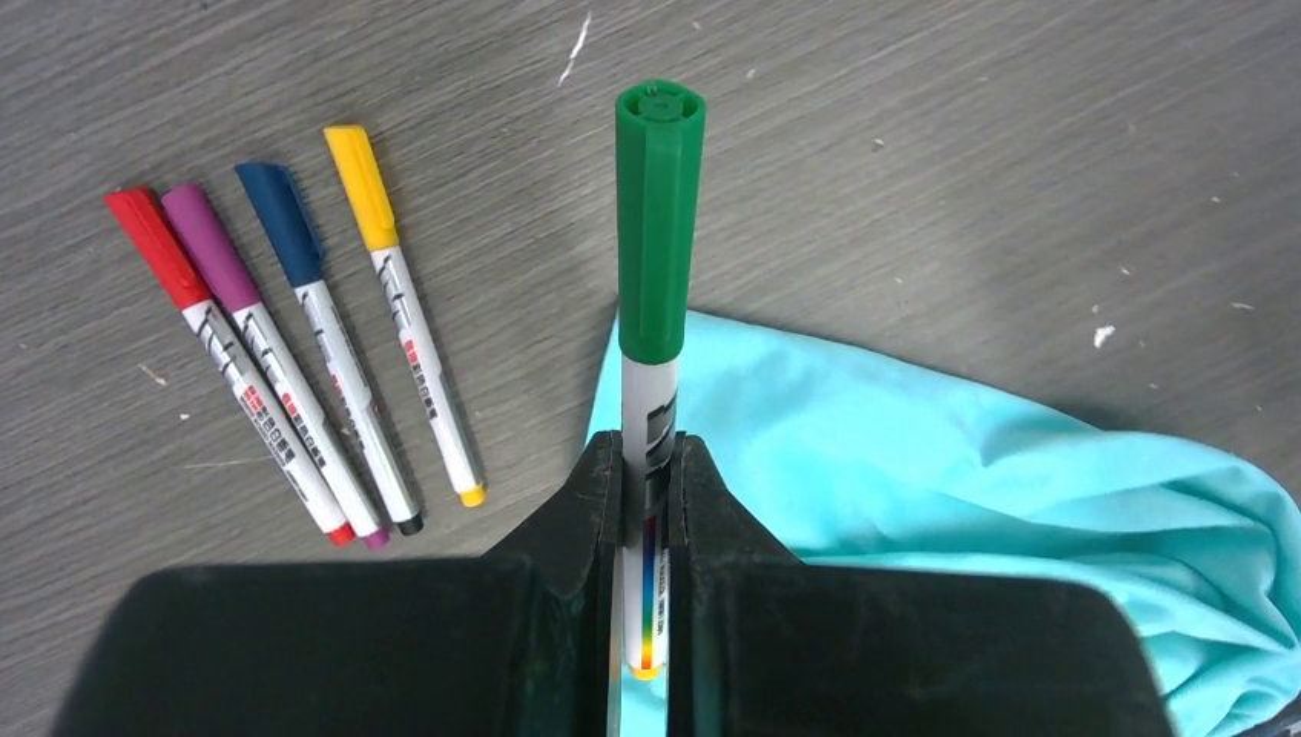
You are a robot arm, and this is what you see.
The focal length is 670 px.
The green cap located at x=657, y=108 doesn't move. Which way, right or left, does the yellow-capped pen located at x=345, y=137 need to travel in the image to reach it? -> right
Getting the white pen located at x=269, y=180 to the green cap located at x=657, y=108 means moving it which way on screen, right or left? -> right
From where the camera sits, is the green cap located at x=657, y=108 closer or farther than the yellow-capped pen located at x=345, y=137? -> closer
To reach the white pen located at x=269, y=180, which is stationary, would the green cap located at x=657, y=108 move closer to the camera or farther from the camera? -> farther
